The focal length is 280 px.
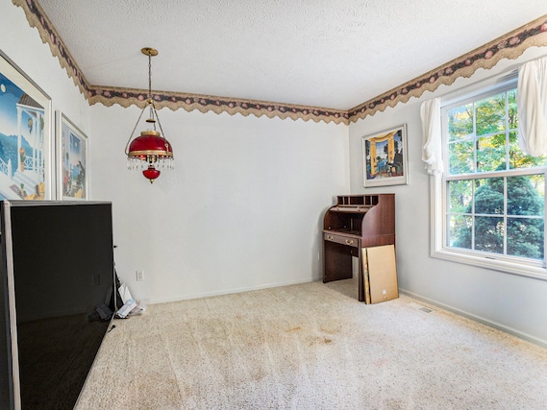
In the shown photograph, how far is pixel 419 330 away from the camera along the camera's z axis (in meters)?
2.61

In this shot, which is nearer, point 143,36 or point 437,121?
point 143,36

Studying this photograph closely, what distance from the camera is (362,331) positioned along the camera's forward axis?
2.59 metres

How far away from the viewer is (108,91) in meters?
3.17

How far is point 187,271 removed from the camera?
3.51m

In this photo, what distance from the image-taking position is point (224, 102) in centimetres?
365

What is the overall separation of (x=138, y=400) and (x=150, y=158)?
1847mm

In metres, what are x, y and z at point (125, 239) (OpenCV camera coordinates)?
(-1.74, 0.40, 3.25)

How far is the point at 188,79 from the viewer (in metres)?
3.06

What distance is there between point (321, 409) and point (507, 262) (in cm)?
210

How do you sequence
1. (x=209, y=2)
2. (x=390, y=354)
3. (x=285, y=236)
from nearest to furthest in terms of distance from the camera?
(x=209, y=2)
(x=390, y=354)
(x=285, y=236)

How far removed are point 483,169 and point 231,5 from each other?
268 centimetres

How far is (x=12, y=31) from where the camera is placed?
1461 millimetres

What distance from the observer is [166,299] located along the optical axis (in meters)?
3.40

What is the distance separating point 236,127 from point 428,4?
2352mm

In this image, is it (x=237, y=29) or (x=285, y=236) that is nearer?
(x=237, y=29)

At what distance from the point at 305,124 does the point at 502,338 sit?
3.20 metres

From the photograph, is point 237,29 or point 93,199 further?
point 93,199

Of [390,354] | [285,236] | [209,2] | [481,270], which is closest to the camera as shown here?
[209,2]

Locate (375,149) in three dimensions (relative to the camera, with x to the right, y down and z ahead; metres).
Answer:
(1.38, -0.76, 3.90)

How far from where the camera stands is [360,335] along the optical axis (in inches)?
99.2

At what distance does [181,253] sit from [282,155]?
6.19ft

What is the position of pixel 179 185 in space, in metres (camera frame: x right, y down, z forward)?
(-1.17, -0.24, 3.46)
